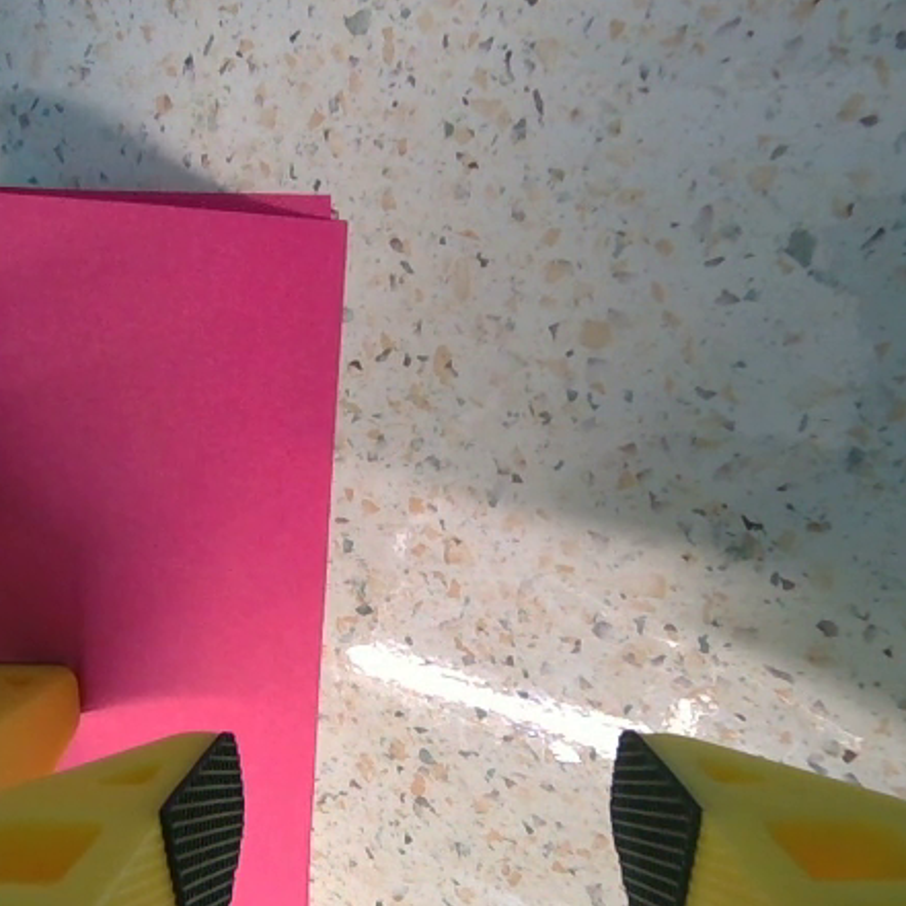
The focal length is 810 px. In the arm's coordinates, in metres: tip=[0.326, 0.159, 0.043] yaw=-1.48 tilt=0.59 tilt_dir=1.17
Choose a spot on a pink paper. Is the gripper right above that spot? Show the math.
Pink paper: at (132, 352)
Going straight down, the gripper lands at: (547, 658)
Gap right in the image ~ -0.077 m
Gap up in the image ~ 0.047 m
Image right, in the arm's axes = (cos(yaw), sin(yaw)) = (cos(-1.48), sin(-1.48)) = (0.091, -0.996)
Image up, in the arm's axes = (-sin(yaw), cos(yaw)) = (0.996, 0.091)
Move = gap right * image right + gap up * image up = -0.077 * (0.091, -0.996) + 0.047 * (0.996, 0.091) = (0.040, 0.081) m
Goal = tip + move = (0.326, 0.159) + (0.040, 0.081) = (0.366, 0.240) m
Distance to move = sqrt(0.040**2 + 0.081**2) = 0.090 m
Lined up (within 0.02 m)? 0.090 >= 0.02, so no
